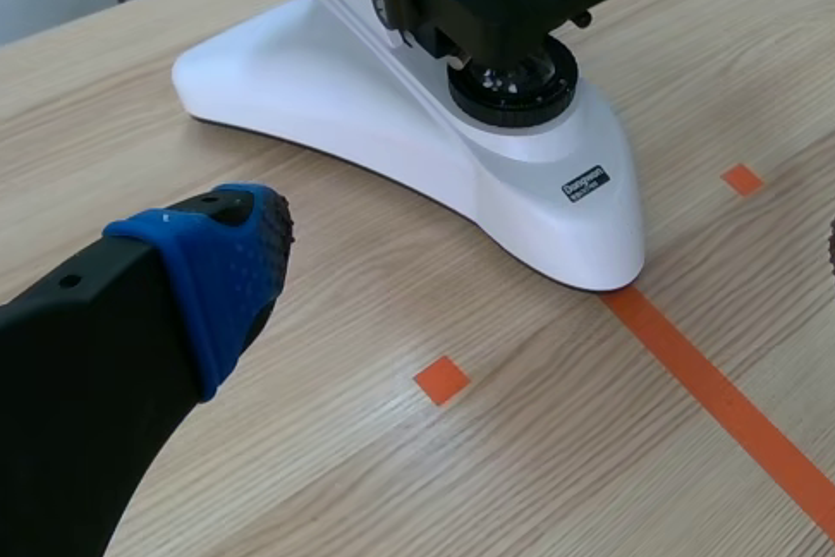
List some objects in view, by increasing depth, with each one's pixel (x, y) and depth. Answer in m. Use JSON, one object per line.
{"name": "small orange tape square", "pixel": [442, 380], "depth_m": 0.322}
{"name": "small orange tape square", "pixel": [739, 177], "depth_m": 0.406}

